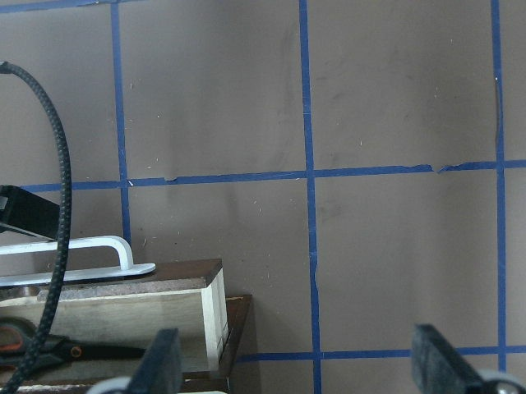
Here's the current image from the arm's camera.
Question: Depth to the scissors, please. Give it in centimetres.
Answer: 36.9 cm.

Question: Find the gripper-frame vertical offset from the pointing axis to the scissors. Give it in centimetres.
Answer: Down 11.2 cm.

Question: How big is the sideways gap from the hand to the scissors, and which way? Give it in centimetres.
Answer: Left 21.3 cm.

